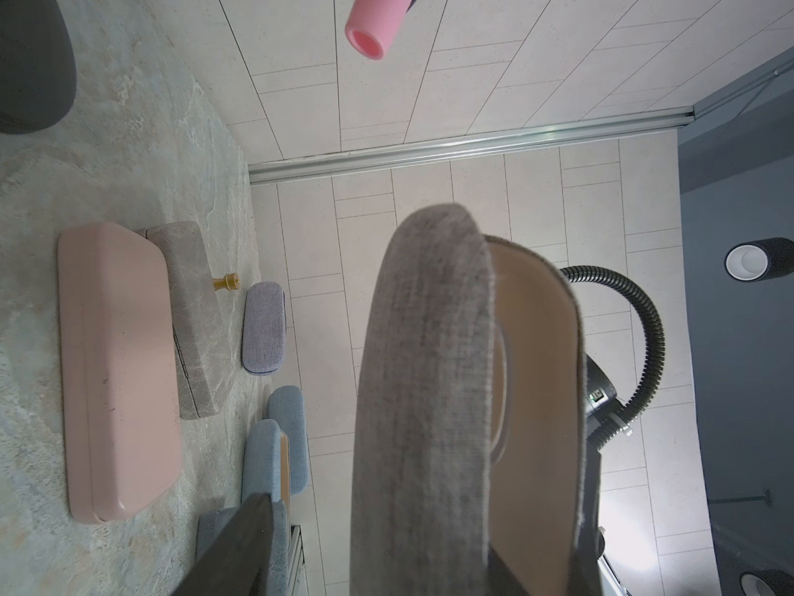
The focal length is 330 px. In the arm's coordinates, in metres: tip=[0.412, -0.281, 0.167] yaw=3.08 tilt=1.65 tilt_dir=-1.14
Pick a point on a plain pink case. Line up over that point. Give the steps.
Plain pink case: pixel (121, 396)
Spot straight below the gripper: left of the image
Offset right in the image: about -0.031 m, ignoring height (the point only appears right of the landing spot because of the viewpoint)
Offset up in the image: about 0.085 m
Image right, in the arm's axes = (cos(yaw), sin(yaw)) = (cos(3.08), sin(3.08)) = (-0.998, 0.062)
Image up, in the arm's axes = (-sin(yaw), cos(yaw)) = (-0.062, -0.998)
Move = offset right * image right + offset up * image up = -0.031 * (-0.998, 0.062) + 0.085 * (-0.062, -0.998) = (0.026, -0.087) m
New position = tip + move = (0.412, -0.281) + (0.026, -0.087) = (0.438, -0.368) m
Distance to move = sqrt(0.026^2 + (-0.087)^2) = 0.091 m
Lined up already (within 0.02 m)? 0.091 >= 0.02, so no
